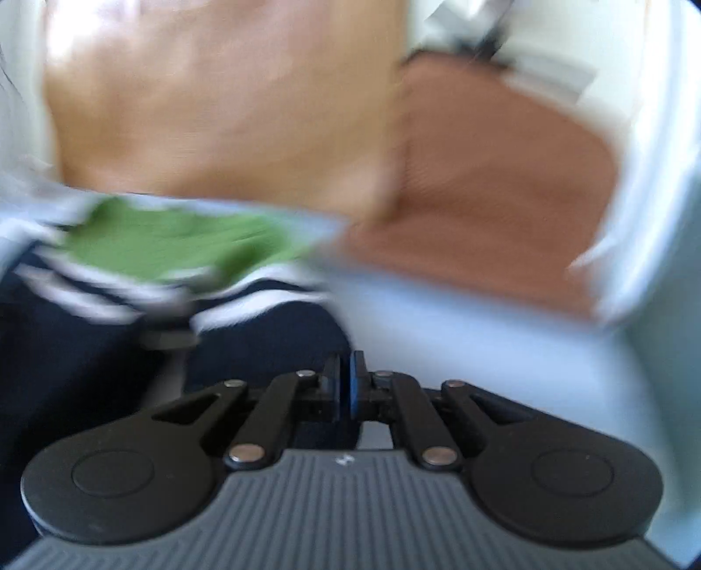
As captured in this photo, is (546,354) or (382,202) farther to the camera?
(382,202)

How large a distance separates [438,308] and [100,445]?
0.749 ft

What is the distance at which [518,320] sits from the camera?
234 mm

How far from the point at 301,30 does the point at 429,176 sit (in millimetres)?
220

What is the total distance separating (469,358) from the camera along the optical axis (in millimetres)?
198

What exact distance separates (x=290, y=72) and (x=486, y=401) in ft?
1.207

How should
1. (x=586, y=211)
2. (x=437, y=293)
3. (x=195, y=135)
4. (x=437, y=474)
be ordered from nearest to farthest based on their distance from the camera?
(x=437, y=474)
(x=437, y=293)
(x=586, y=211)
(x=195, y=135)

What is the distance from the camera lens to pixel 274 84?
12.68 inches

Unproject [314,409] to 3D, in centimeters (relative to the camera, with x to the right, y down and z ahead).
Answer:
(-0.8, 3.6, 8.6)

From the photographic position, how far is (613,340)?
218 mm

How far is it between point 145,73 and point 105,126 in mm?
138

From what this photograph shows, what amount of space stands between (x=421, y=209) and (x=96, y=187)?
565mm

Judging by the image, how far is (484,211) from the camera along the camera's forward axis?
1.062ft

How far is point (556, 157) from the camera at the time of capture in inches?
10.86

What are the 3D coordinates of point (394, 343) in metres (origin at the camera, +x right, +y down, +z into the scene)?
(0.033, 0.040, 0.205)

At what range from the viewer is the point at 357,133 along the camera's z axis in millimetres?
323

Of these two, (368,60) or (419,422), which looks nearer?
(419,422)

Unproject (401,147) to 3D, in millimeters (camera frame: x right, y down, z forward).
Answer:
(60, -139, 316)

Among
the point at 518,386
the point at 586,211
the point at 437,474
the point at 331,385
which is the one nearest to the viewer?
the point at 437,474

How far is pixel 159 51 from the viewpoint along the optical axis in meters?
0.316

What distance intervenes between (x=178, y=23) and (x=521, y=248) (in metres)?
0.520

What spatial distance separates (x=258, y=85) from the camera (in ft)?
1.071

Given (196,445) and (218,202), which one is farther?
(218,202)
